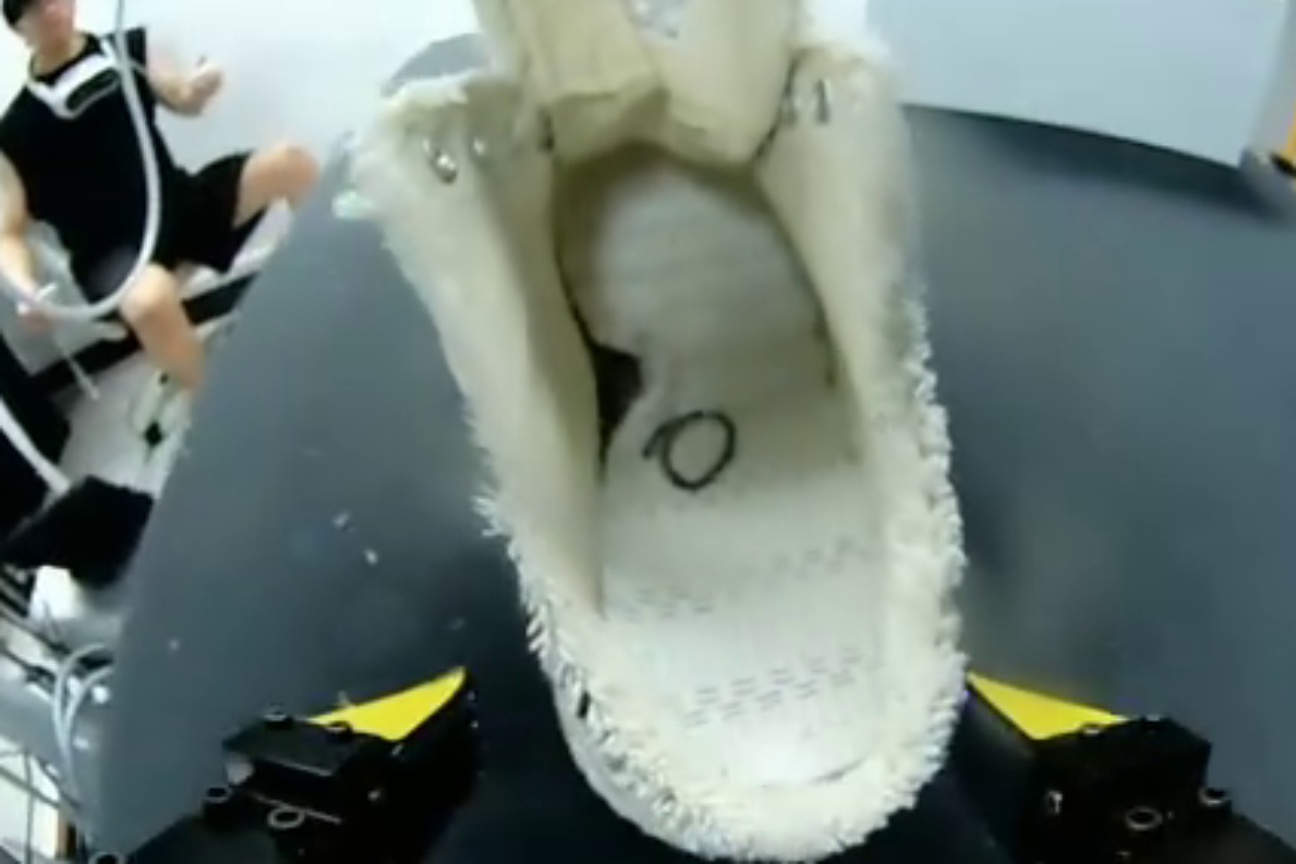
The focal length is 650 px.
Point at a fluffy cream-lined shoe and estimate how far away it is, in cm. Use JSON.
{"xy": [643, 220], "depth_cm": 17.7}
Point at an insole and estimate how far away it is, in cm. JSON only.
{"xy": [737, 503], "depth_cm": 14.5}
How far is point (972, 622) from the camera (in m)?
0.14
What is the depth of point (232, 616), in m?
0.14
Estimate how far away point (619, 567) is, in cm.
13.7
